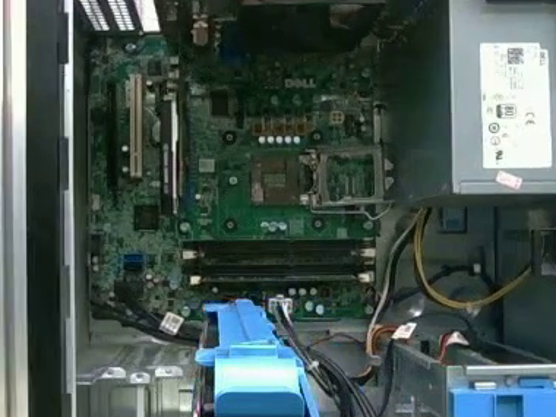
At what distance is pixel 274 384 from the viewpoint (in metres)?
0.114

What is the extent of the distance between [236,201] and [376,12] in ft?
0.610

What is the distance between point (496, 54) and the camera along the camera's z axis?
380mm

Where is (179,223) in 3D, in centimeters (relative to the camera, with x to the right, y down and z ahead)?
(-8.4, 1.3, 49.0)

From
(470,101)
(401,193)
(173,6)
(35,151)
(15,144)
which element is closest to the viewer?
(35,151)

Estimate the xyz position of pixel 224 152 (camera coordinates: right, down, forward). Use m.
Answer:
(-0.046, -0.047, 0.498)

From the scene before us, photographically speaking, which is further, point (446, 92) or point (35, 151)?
point (446, 92)

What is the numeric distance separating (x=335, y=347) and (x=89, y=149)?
27.2cm

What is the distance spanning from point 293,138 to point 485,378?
0.798 ft

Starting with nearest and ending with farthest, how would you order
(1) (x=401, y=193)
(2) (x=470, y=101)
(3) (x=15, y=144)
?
(2) (x=470, y=101) → (1) (x=401, y=193) → (3) (x=15, y=144)

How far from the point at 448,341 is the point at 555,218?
117mm

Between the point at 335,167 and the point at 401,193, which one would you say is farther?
the point at 335,167

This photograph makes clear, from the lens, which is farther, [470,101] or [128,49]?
[128,49]

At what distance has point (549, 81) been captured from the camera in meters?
0.383

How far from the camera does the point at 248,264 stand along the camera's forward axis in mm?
484

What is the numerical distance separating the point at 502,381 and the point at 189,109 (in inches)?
12.33

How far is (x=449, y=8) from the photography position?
380 millimetres

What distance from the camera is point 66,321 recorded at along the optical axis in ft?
1.079

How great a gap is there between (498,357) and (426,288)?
0.252 ft

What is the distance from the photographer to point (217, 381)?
11.6cm

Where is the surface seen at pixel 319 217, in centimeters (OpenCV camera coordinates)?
(3.4, 0.8, 50.4)

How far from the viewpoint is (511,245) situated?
1.648ft

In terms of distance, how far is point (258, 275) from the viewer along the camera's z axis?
483 millimetres
